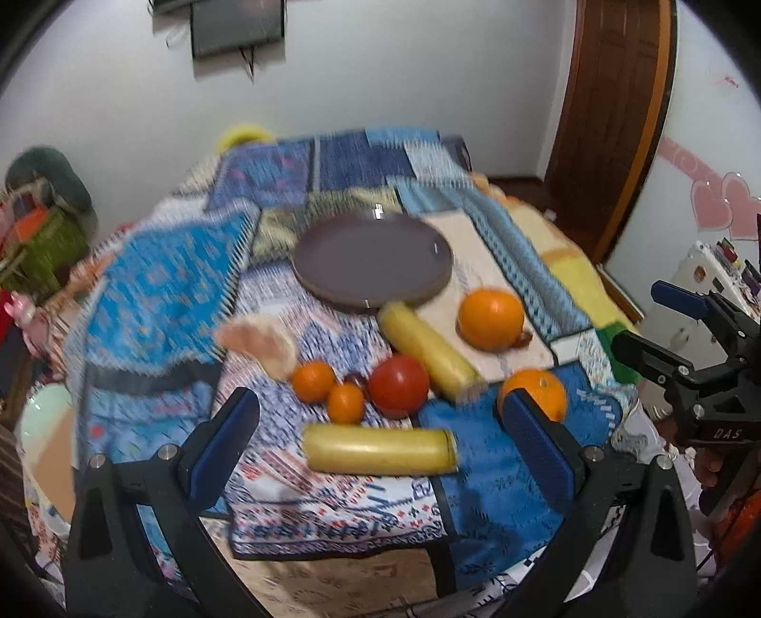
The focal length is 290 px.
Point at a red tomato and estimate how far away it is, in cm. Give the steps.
Location: (397, 385)
Edges: (373, 404), (425, 369)
Size in pixels = √((425 − 373)² + (404 − 369)²) = 63 px
Physical size ≈ 4.8 cm
Depth = focal length × physical size / size in pixels = 290 × 4.8 / 63 = 22.1 cm
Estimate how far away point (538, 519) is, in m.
0.15
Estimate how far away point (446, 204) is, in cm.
48.1
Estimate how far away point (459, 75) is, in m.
1.21
